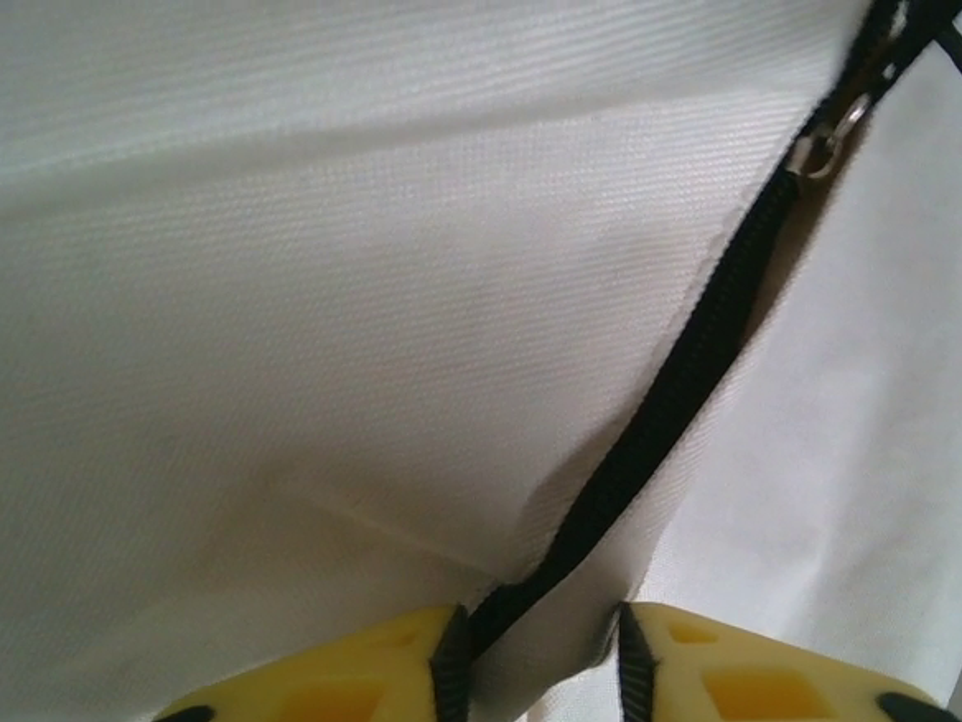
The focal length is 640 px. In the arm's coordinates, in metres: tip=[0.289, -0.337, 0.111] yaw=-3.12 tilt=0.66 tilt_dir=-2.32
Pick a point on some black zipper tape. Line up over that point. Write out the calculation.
Black zipper tape: at (692, 365)
Going straight down, the gripper lands at: (509, 608)
Error right in the picture ≈ 0.040 m
Error up in the picture ≈ 0.040 m
Picture right, in the arm's axes = (cos(yaw), sin(yaw)) = (cos(-3.12), sin(-3.12)) = (-1.000, -0.022)
Picture up, in the arm's axes = (-sin(yaw), cos(yaw)) = (0.022, -1.000)
Move = error right × picture right + error up × picture up = 0.040 × (-1.000, -0.022) + 0.040 × (0.022, -1.000) = (-0.039, -0.041) m
New position = tip + move = (0.289, -0.337) + (-0.039, -0.041) = (0.250, -0.378) m
Distance to move = √((-0.039)² + (-0.041)²) = 0.057 m
Lined up already (within 0.02 m)? 0.057 ≥ 0.02, so no
